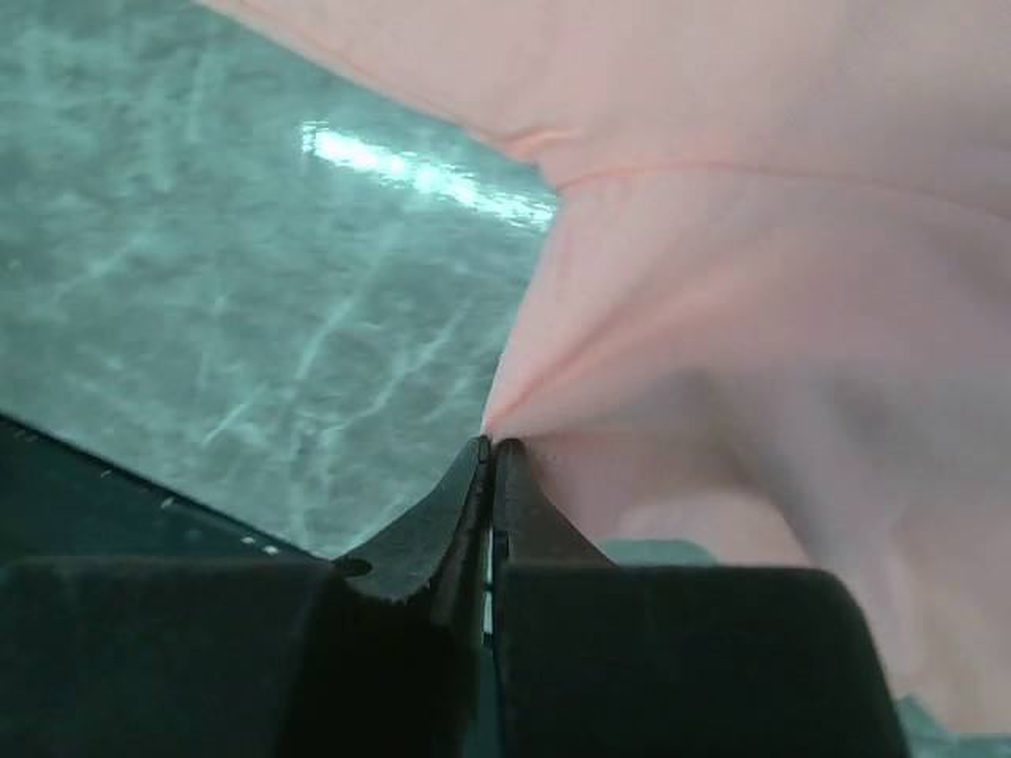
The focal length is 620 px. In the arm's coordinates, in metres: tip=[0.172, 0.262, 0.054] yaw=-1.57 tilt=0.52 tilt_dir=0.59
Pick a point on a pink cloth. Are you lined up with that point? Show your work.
Pink cloth: pixel (755, 363)
Going straight down, the gripper lands at: (524, 410)
Error right in the image ≈ 0.057 m
Error up in the image ≈ 0.017 m
Image right, in the arm's axes = (cos(yaw), sin(yaw)) = (cos(-1.57), sin(-1.57)) = (0.001, -1.000)
Image up, in the arm's axes = (-sin(yaw), cos(yaw)) = (1.000, 0.001)
Move = error right * image right + error up * image up = 0.057 * (0.001, -1.000) + 0.017 * (1.000, 0.001) = (0.017, -0.057) m
Goal = tip + move = (0.172, 0.262) + (0.017, -0.057) = (0.189, 0.205) m
Length of the move = sqrt(0.017^2 + (-0.057)^2) = 0.059 m
Lined up (within 0.02 m)? 0.059 >= 0.02, so no
